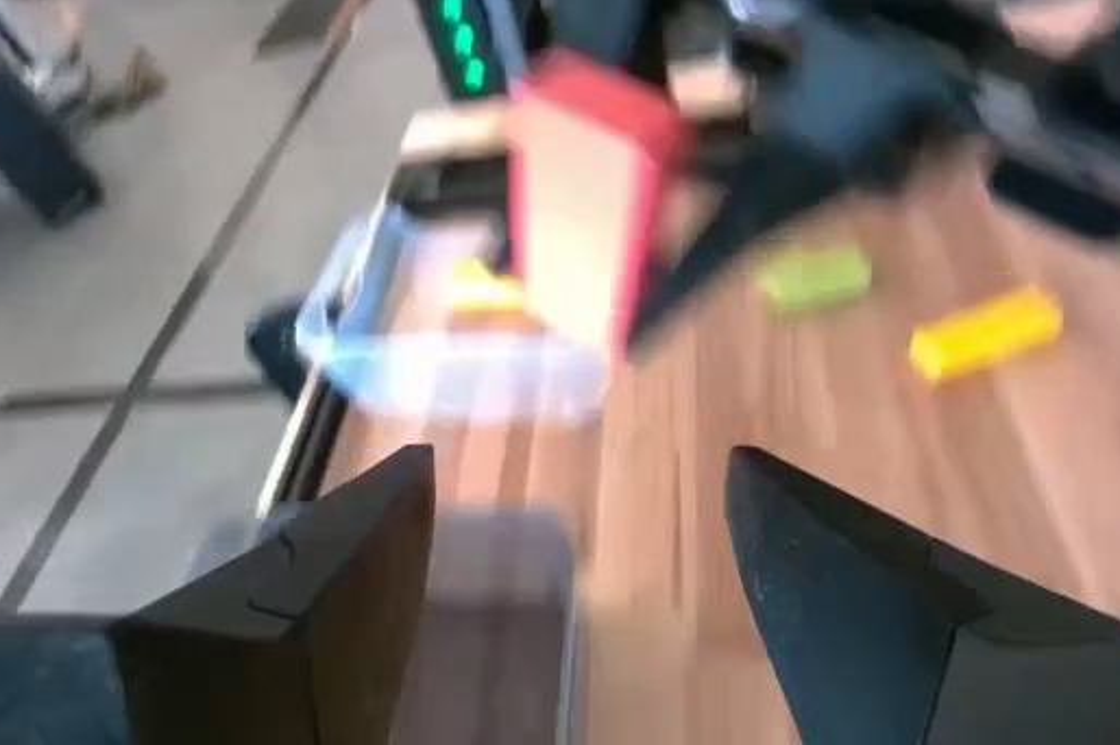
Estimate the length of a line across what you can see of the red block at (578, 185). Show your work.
True size ≈ 5.7 cm
Opposite edges: (539, 316), (613, 70)
Apparent size = √((613 − 539)² + (316 − 70)²) = 257 px
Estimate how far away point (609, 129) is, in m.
0.126
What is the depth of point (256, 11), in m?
3.985
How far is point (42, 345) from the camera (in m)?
2.409
